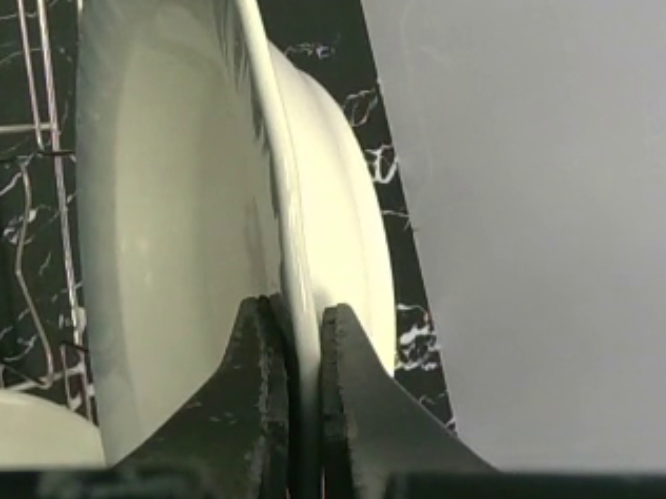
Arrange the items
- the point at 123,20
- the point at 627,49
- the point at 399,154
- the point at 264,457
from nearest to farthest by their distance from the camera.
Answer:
the point at 264,457
the point at 123,20
the point at 627,49
the point at 399,154

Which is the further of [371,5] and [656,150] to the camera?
[371,5]

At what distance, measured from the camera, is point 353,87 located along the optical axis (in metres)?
0.554

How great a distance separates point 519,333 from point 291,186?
1.636ft

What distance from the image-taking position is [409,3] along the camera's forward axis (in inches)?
21.16

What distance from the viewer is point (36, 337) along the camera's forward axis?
1.246 ft

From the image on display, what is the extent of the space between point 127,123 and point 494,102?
357 millimetres

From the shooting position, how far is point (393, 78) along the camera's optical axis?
22.43 inches

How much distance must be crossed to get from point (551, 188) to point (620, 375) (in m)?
0.135

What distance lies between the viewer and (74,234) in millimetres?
394

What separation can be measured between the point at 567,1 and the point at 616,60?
4.4 cm

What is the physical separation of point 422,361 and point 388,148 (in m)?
0.163

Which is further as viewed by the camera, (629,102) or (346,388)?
(629,102)

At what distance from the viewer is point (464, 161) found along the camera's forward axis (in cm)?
56.2

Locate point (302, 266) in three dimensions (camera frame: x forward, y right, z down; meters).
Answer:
(0.118, -0.004, 0.002)

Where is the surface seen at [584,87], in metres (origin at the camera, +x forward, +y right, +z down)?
(0.489, 0.150, -0.097)

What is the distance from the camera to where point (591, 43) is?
0.476 meters

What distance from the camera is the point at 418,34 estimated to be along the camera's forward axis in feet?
1.785

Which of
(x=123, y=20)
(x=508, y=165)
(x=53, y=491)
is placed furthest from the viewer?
(x=508, y=165)

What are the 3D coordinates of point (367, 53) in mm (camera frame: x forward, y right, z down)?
(565, 24, -135)

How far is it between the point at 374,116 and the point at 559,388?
0.761 ft

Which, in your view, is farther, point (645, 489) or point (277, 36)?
point (277, 36)

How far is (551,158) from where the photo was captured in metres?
0.522
